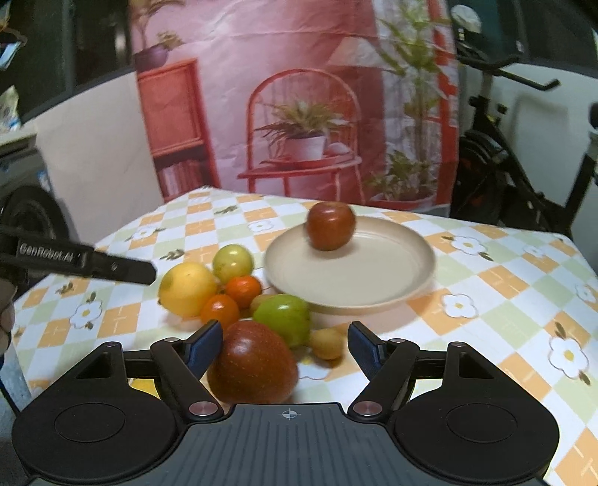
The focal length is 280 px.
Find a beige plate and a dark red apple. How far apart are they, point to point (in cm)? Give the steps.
Beige plate: pixel (387, 262), depth ≈ 31.4 cm
Dark red apple: pixel (331, 221), depth ≈ 32.6 cm
Gap in the image plane ≈ 8.1 cm
Depth gap = 32.6 - 31.4 = 1.2 cm
Straight-line distance = √(gap in the image plane² + depth gap²) = √(8.1² + 1.2²) = 8.2 cm
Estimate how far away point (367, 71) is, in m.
0.797
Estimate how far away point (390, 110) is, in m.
0.889
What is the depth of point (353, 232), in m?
0.340
